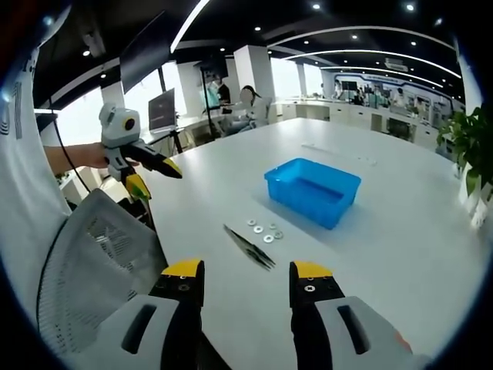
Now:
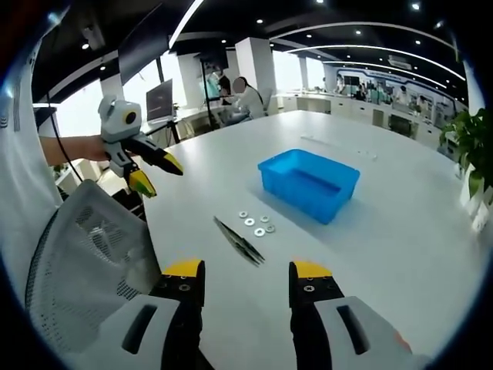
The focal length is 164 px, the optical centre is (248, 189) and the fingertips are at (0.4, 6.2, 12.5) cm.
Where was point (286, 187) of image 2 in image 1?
[292, 195]
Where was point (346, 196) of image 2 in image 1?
[348, 202]
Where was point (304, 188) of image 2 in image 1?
[309, 196]
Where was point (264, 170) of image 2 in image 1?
[270, 180]
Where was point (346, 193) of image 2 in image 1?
[348, 199]
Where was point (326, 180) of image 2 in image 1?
[330, 188]
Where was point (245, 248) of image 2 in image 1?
[256, 253]
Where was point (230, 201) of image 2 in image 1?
[236, 209]
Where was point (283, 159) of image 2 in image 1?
[287, 169]
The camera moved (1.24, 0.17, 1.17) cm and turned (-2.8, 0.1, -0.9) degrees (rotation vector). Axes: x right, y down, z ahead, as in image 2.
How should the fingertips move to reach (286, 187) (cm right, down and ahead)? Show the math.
In image 1: (292, 195)
Lens distortion: small
Without the rotation = (292, 195) rotated by (2.8, -0.1, 0.9) degrees = (292, 188)
Parallax in x = 292 - 286 = 6 px, too small to triangulate
Depth by eye ~ 27.3 cm
Right of the camera ~ 6.6 cm
Down from the camera ~ -0.2 cm
Offset = (right, down, depth) - fingertips = (6.6, -0.2, 27.3) - (0.4, 6.2, 12.5) = (6.2, -6.4, 14.8) cm
Would the fingertips close on that exact spot? no
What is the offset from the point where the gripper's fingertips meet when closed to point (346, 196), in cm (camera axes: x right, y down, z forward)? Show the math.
In image 1: (348, 202)
Lens distortion: too large to triangulate
Depth by eye ~ 21.9 cm
Right of the camera ~ 15.1 cm
Down from the camera ~ 1.1 cm
Offset = (right, down, depth) - fingertips = (15.1, 1.1, 21.9) - (0.4, 6.2, 12.5) = (14.7, -5.1, 9.4) cm
Would the fingertips close on that exact spot? no
